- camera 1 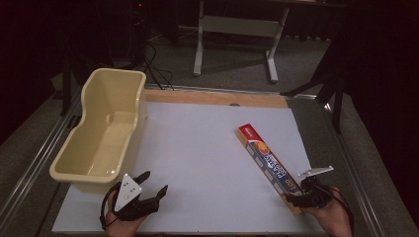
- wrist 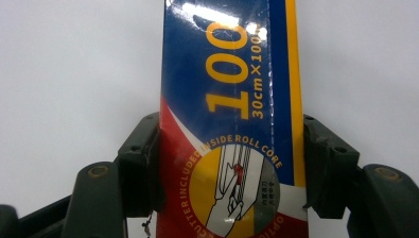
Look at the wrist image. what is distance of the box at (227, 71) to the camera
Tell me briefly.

Looks like 88mm.

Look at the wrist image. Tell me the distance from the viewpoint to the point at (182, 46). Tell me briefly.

About 90mm from the camera.

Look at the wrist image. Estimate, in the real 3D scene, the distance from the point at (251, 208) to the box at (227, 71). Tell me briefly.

Straight line: 50mm.

